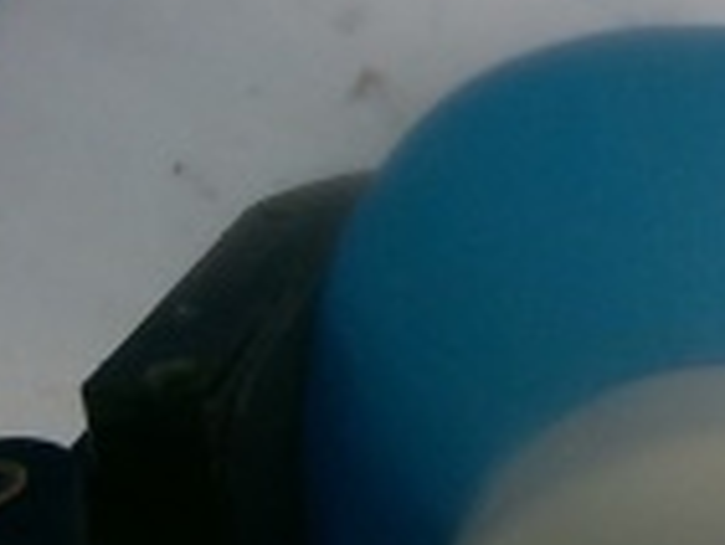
how about the surface at (331, 151), is it farther than 20 centimetres from the camera
Yes

Say which is nearer to the lens: the surface at (228, 496) or the surface at (28, 115).
The surface at (228, 496), I think.

Ranking the surface at (53, 537) and the surface at (177, 167) by distance from the camera, which comes out farther?
The surface at (177, 167) is farther.

the surface at (244, 17) further than 10 centimetres from cam
Yes

